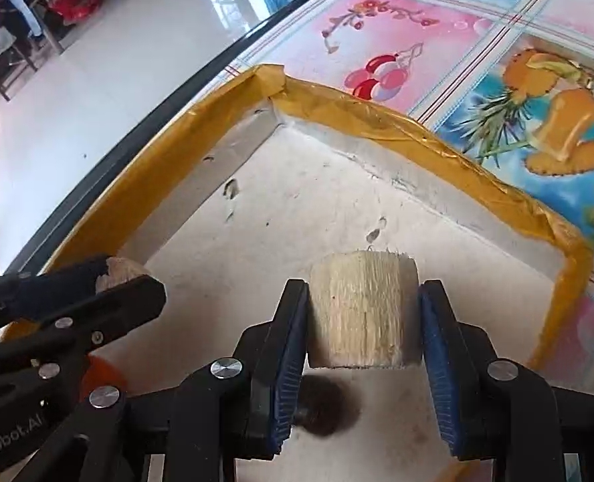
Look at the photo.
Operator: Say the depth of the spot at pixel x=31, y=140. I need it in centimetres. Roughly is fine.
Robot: ~215 centimetres
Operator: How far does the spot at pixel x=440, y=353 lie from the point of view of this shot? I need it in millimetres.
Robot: ~87 millimetres
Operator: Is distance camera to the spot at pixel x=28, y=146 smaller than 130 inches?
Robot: yes
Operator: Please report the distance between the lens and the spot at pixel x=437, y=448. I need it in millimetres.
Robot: ~134 millimetres
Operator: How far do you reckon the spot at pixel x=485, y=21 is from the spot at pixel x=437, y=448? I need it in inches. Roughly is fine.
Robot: ~10 inches
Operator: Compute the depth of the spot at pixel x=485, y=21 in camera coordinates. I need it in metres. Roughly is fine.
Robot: ~0.23 metres
